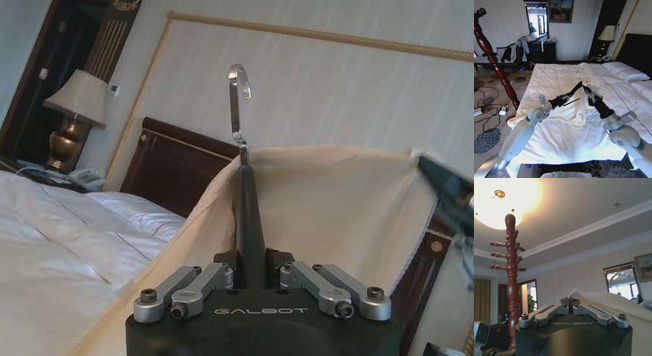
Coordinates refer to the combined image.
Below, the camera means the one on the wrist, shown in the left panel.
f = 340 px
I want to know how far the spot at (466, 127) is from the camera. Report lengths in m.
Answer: 1.61 metres
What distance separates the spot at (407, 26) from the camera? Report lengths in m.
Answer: 1.81 metres
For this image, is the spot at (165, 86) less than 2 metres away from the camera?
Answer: no
